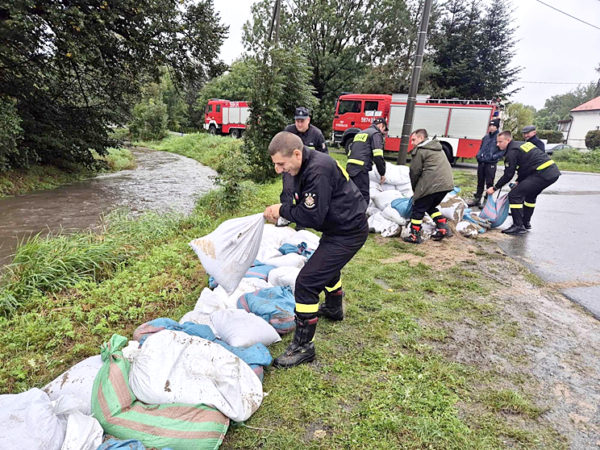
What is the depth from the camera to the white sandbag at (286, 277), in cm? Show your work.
Opposite edges: (268, 273), (296, 280)
Actual span parallel to the image plane ≈ 26.5 cm
Span in the image = √((296 − 268)² + (280 − 273)²) = 29 px
Focal length ≈ 370 px
Depth = focal length × actual span ÷ span in the image = 370 × 26.5 ÷ 29 = 338.1 cm
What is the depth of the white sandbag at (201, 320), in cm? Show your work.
Opposite edges: (179, 321), (219, 336)
Actual span parallel to the image plane ≈ 32.2 cm
Span in the image = √((219 − 179)² + (336 − 321)²) = 43 px
Depth = focal length × actual span ÷ span in the image = 370 × 32.2 ÷ 43 = 277.1 cm
